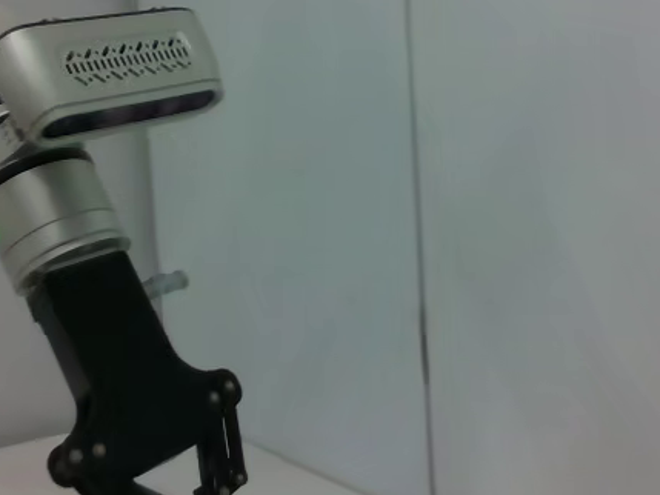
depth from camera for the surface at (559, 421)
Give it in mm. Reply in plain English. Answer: The range from the camera to the surface at (559, 421) is 554 millimeters.
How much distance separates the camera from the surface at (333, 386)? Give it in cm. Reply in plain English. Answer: The distance from the camera to the surface at (333, 386) is 72.9 centimeters.
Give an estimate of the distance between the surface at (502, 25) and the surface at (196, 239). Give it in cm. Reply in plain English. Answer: From the surface at (502, 25) to the surface at (196, 239) it is 41.8 centimeters.
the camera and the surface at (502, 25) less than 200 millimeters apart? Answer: nope
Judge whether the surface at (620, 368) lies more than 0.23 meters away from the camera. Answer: yep
